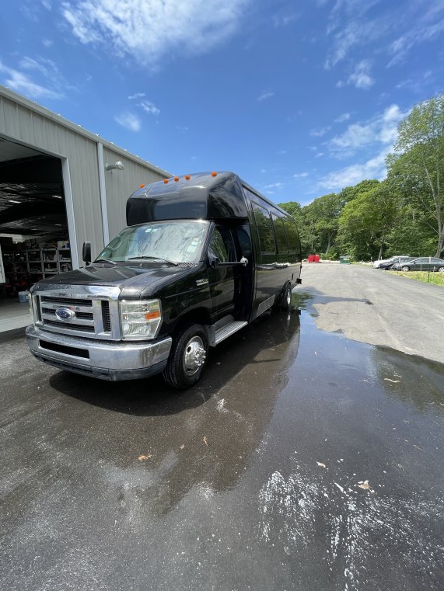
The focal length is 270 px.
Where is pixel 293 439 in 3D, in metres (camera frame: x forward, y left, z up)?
(2.55, -0.66, -1.34)

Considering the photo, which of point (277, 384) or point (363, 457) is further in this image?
point (277, 384)

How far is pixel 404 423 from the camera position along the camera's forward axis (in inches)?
111

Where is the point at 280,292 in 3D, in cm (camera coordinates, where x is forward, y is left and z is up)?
(705, -150, 9)

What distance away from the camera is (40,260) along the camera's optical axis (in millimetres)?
11330

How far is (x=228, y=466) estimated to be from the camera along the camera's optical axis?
2226mm

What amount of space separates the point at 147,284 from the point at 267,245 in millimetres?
3397

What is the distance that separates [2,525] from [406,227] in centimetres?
5212

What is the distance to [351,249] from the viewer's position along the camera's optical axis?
56.7m

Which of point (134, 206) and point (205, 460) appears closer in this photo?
point (205, 460)

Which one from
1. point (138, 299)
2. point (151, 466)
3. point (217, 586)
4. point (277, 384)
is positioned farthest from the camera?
point (277, 384)

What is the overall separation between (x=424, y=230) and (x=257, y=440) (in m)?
48.2

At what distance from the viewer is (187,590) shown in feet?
4.60

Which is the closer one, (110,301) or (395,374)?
(110,301)

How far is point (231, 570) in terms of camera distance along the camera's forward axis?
149cm

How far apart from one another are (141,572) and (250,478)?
0.91 meters

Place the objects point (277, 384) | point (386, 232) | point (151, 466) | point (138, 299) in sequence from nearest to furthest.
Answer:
point (151, 466) < point (138, 299) < point (277, 384) < point (386, 232)

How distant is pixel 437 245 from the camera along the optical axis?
3858 centimetres

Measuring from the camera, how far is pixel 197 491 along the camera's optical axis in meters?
2.00

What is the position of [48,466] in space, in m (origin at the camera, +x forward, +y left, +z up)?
(2.23, 1.42, -1.39)

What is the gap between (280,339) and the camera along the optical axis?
5433mm

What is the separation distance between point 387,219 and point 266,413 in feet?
185

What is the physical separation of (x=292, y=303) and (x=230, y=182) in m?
6.02
